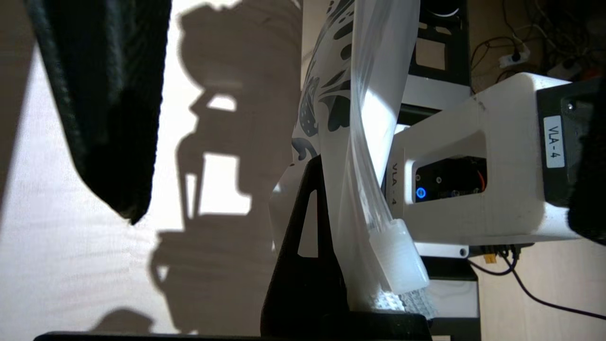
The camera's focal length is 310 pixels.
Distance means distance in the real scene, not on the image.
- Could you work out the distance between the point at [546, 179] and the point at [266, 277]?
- 23.4 centimetres
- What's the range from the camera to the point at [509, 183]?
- 26.6 centimetres
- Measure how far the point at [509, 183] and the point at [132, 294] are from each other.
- 31.6 centimetres
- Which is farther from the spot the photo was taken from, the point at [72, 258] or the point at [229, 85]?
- the point at [229, 85]
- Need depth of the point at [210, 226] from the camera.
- 24.9 centimetres
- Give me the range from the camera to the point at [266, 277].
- 25.6 centimetres
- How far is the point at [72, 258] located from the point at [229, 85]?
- 17.9 centimetres
